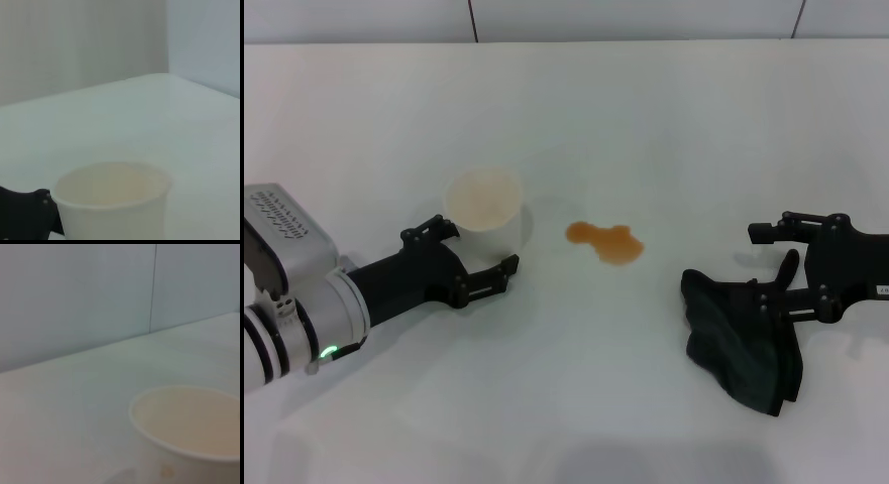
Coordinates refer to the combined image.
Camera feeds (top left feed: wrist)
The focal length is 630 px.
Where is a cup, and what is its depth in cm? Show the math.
Position in the image: (113, 233)
Edges: (66, 239), (164, 239)
Span in pixels = 164 − 66 = 98 px
True span ≈ 6.0 cm
Distance = focal length × true span ÷ span in pixels = 630 × 6.0 ÷ 98 = 38.6 cm
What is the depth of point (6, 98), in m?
2.14
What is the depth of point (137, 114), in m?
0.73
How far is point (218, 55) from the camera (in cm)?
74.9
